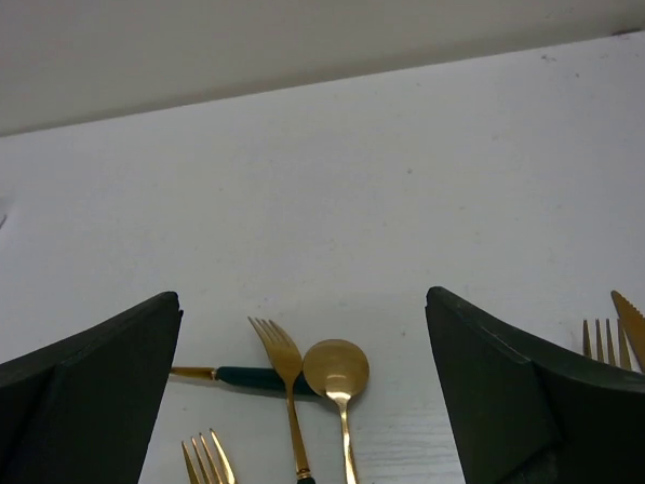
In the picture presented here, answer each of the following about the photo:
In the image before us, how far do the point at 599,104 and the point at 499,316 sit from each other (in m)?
0.249

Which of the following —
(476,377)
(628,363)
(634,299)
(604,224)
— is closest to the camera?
(476,377)

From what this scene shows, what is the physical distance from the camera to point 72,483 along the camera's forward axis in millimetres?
83

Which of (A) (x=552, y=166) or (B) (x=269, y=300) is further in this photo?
(A) (x=552, y=166)

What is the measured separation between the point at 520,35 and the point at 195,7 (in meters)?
0.354

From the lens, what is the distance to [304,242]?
0.341 m

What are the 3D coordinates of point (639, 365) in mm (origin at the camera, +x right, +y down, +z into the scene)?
(177, 69, 238)

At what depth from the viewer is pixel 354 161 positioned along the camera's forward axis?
0.394 meters

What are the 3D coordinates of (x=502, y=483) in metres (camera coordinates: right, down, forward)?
(0.038, 0.050, 0.089)

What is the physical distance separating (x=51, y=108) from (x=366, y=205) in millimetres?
452

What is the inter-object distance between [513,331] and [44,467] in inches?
3.93

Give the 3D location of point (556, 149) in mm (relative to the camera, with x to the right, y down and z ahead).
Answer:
(198, -78, 360)

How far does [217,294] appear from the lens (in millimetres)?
320

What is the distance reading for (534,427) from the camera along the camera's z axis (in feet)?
0.246

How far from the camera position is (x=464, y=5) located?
44.6 centimetres

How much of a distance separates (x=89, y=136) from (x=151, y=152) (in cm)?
11.1

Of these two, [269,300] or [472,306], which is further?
[269,300]

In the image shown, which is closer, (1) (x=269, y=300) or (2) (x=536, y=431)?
(2) (x=536, y=431)

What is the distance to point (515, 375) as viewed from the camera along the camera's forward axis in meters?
0.082

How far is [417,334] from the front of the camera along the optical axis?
0.274 metres

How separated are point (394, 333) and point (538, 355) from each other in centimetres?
19.6

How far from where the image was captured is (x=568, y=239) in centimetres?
30.1

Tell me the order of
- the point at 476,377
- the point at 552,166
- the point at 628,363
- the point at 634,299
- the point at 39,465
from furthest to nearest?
1. the point at 552,166
2. the point at 634,299
3. the point at 628,363
4. the point at 476,377
5. the point at 39,465
